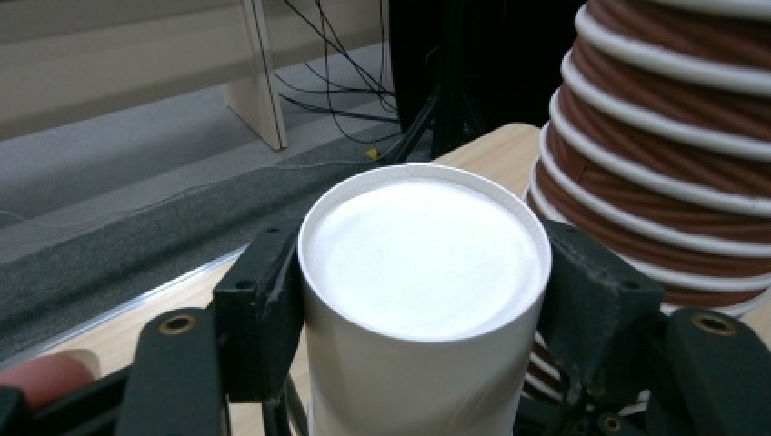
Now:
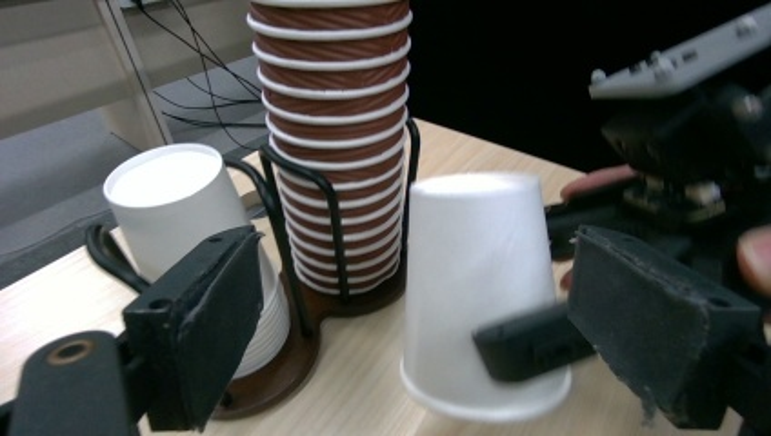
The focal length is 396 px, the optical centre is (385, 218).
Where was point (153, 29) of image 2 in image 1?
[284, 11]
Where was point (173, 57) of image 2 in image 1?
[298, 40]
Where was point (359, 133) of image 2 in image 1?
[747, 271]
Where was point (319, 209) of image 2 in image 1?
hidden
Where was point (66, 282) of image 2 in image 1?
hidden
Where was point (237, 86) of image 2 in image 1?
[351, 74]
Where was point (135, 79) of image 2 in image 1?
[260, 59]
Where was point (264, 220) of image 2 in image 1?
hidden
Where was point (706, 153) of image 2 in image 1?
out of view
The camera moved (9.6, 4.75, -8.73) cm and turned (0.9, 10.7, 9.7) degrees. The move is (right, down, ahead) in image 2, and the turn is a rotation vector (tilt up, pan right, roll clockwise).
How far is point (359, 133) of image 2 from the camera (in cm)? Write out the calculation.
In image 1: (747, 271)
Lens distortion: small
With the camera's turn undone = (747, 271) rotated by (-0.9, -10.7, -9.7) degrees = (634, 222)
Disparity in x = 634 - 359 = 275 px
Pixels from centre = 634 - 385 = 249 px
Depth = (focal length * move right - pixels from centre * move ahead) / disparity = (396 * 9.6 - 249 * (-8.73)) / 275 = (3801.6 - (-2173.77)) / 275 = 5975.37 / 275 = 21.7 cm
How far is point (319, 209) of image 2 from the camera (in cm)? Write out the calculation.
In image 1: hidden, so can't triangulate
Estimated depth: about 24.8 cm
